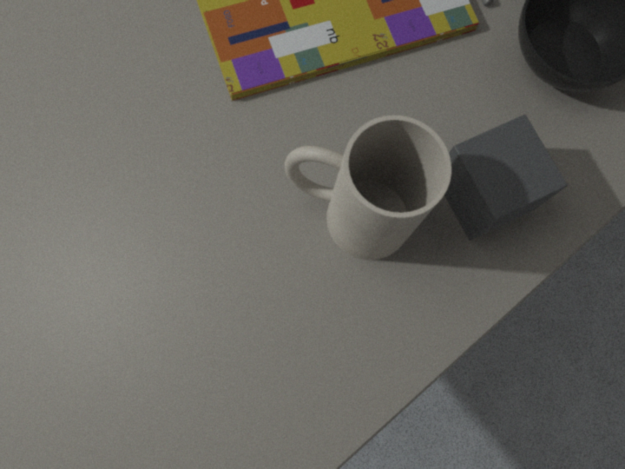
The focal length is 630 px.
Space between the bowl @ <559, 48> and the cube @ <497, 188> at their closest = 5.4 cm
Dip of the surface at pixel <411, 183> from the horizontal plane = 90°
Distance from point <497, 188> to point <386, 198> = 8.8 cm
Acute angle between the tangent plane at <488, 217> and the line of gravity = 0°
